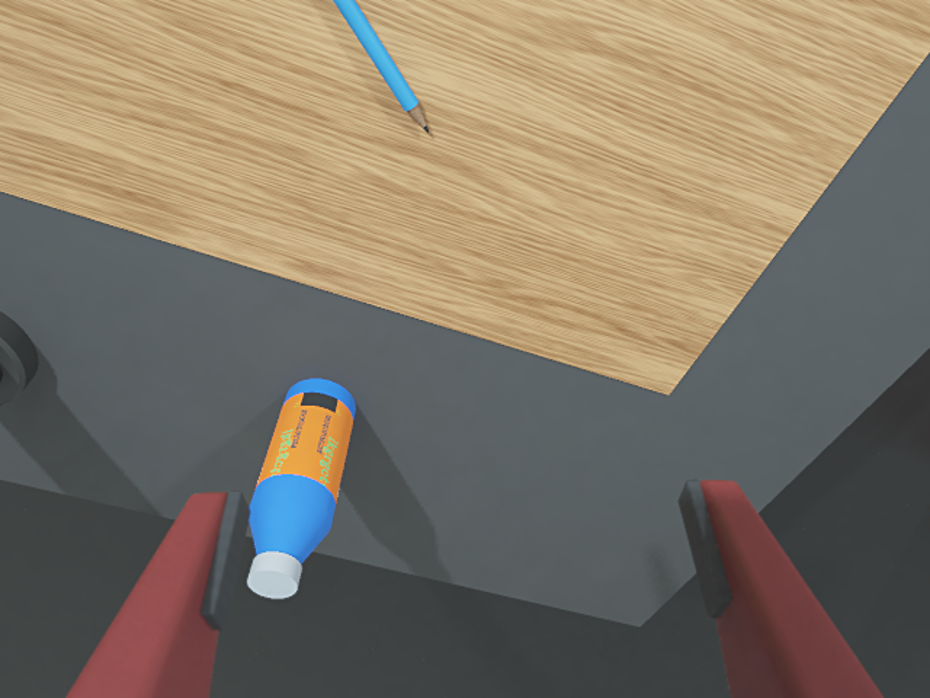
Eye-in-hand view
| the bottle located at (x=298, y=483) L/R of the gripper | left |
| TCP to the bottle located at (x=298, y=483) along tool axis | 172 mm |
| axial distance tip to the pen located at (x=381, y=58) | 293 mm |
| the point at (x=271, y=351) depth (from camera) | 504 mm |
| the pen located at (x=381, y=58) left-right relation to gripper | left |
| left/right shift for the point at (x=225, y=38) | left: 121 mm |
| the point at (x=271, y=351) left/right of gripper | left |
